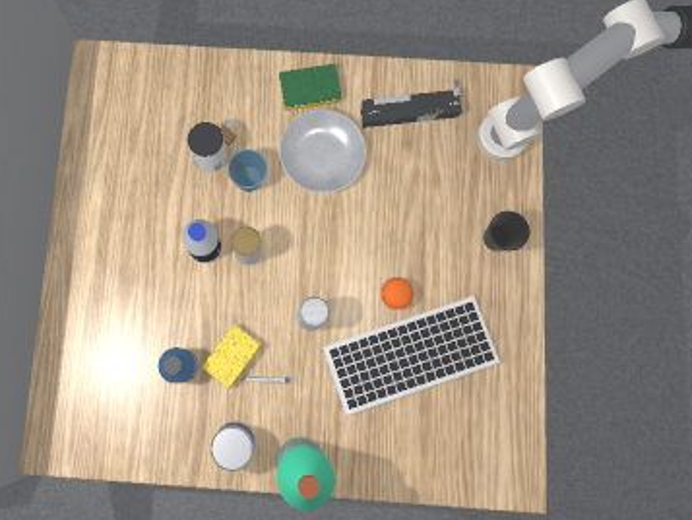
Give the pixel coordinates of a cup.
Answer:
(506, 231)

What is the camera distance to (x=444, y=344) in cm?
149.5

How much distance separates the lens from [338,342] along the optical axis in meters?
1.481

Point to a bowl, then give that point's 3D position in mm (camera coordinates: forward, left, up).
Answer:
(322, 150), at (1538, 46, 215)

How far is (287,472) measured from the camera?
1205 mm

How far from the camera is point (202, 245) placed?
1351 millimetres

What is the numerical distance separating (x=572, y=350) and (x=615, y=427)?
236 millimetres

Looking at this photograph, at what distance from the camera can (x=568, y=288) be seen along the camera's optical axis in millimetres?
2391

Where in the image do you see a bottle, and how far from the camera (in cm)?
[202, 241], 134.3 cm

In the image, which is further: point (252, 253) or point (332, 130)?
point (332, 130)

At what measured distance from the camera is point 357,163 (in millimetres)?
1524

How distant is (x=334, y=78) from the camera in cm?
153.4

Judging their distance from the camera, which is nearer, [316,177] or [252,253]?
[252,253]

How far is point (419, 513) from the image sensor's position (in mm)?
2264

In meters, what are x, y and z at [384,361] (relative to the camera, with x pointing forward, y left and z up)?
(1.480, -0.068, -0.185)

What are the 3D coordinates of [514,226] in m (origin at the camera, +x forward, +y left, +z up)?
(1.513, -0.312, 0.065)

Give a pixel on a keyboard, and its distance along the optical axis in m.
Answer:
(409, 356), 1.489 m

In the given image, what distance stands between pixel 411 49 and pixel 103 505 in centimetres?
162.4

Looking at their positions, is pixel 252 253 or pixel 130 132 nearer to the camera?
pixel 252 253

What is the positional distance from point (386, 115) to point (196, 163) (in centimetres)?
38.0

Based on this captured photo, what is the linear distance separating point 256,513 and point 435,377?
0.971 m
